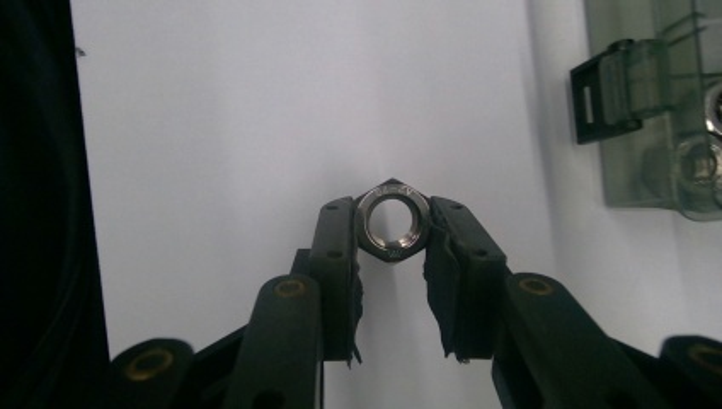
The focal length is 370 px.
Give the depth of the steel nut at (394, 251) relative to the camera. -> Maybe 8.8 cm.
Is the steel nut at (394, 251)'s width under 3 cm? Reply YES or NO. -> YES
